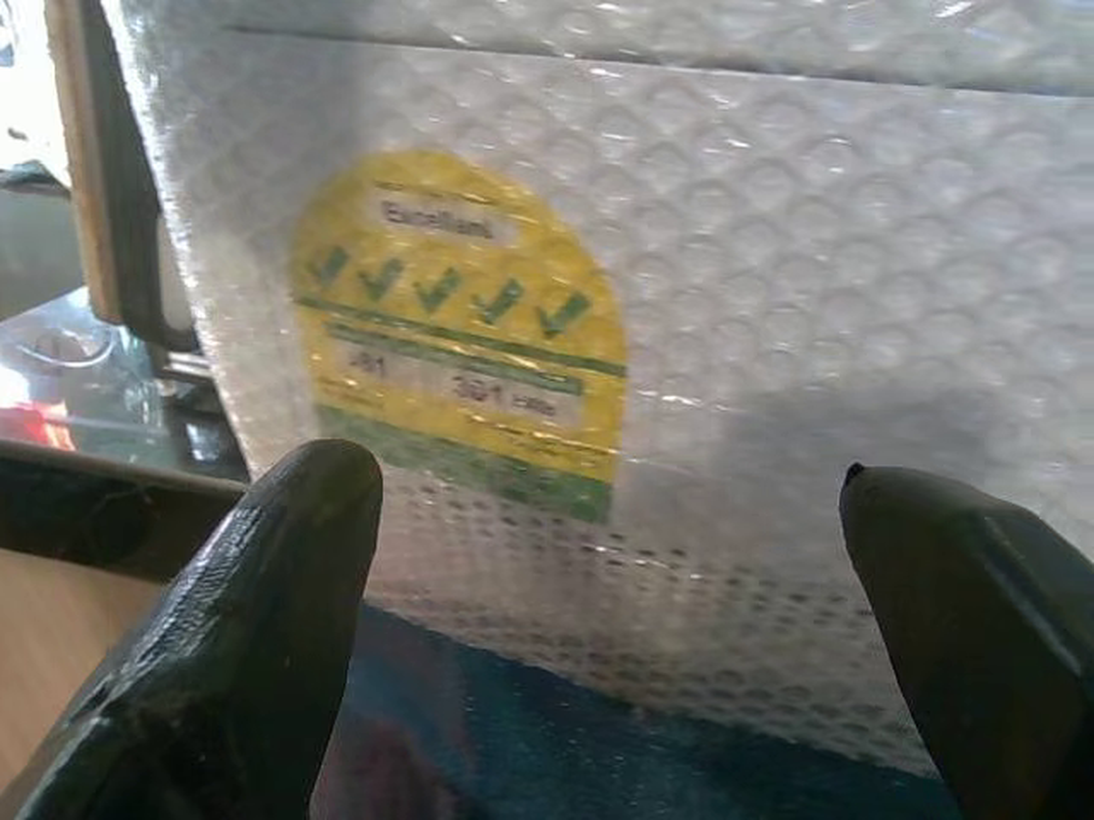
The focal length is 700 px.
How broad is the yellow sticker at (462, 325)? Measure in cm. 8.0
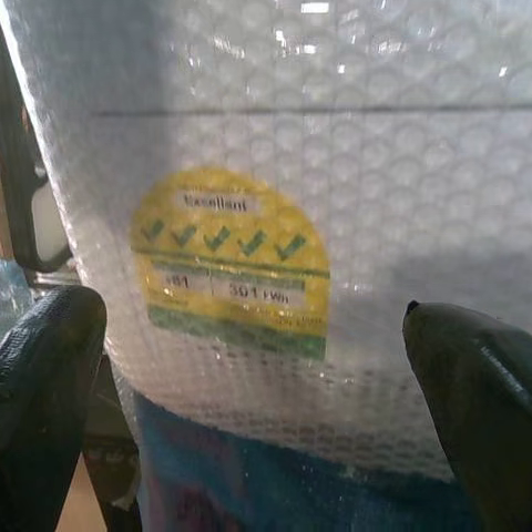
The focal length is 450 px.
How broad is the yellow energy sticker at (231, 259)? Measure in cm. 7.6
